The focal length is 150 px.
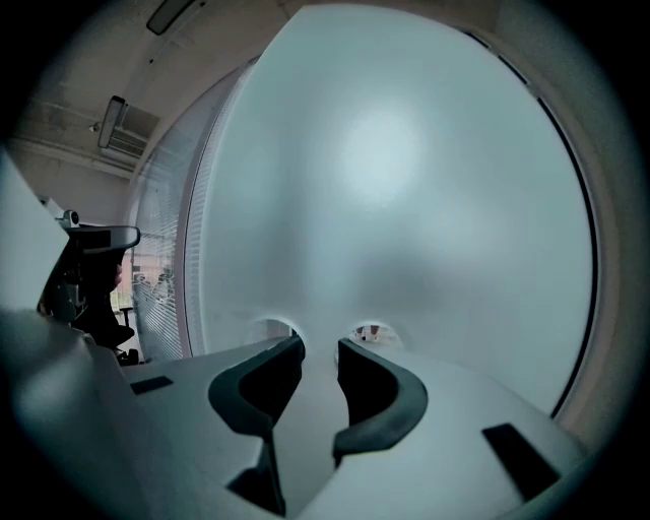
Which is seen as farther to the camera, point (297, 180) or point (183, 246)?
point (183, 246)

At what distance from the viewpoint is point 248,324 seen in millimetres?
346

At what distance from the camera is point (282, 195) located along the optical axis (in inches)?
13.09

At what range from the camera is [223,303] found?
1.215ft

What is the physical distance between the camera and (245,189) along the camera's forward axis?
1.178ft

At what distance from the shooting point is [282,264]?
12.92 inches

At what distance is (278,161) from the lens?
340mm

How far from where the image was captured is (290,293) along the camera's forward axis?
1.057 feet

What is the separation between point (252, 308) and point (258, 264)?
10.9 cm

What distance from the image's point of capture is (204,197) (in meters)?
0.422

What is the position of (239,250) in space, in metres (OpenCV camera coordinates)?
(-0.213, -0.024, 0.356)

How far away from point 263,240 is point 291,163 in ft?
0.657

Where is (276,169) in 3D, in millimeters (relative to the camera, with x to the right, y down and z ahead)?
(-118, -225, 339)

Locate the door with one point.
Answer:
[406,202]

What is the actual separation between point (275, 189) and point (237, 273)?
22.9 cm

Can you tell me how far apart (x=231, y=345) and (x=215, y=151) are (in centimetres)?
66.0
